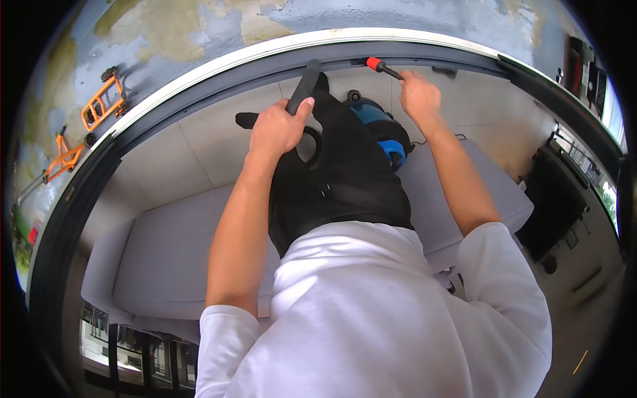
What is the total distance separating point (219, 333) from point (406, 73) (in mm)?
551

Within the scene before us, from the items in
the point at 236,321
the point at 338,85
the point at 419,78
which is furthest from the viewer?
the point at 338,85

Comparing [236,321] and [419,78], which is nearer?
[236,321]

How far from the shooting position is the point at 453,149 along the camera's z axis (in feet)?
0.974

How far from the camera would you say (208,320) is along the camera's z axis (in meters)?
0.213

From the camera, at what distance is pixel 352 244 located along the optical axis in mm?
287

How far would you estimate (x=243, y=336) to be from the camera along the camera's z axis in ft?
0.671

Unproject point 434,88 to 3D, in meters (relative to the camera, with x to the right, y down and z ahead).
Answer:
(0.226, -0.235, 0.317)

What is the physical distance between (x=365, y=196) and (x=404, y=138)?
1.823 ft

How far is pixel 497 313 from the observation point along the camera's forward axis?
120 millimetres

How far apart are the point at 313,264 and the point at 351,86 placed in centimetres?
97.4

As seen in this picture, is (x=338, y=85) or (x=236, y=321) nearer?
(x=236, y=321)

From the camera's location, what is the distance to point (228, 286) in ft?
0.810

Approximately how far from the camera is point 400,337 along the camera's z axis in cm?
13.8

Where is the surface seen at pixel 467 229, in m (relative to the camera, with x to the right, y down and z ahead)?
(0.242, 0.040, 0.277)

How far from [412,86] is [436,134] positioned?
0.363 feet

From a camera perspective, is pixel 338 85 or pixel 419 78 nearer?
pixel 419 78

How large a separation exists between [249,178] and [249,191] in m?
0.020

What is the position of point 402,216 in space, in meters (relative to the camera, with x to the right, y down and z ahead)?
(0.168, 0.024, 0.406)

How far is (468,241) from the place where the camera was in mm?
237

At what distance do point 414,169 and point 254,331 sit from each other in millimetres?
905

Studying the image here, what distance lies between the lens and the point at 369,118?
0.844m

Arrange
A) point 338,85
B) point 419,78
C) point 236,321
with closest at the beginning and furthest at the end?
point 236,321 → point 419,78 → point 338,85
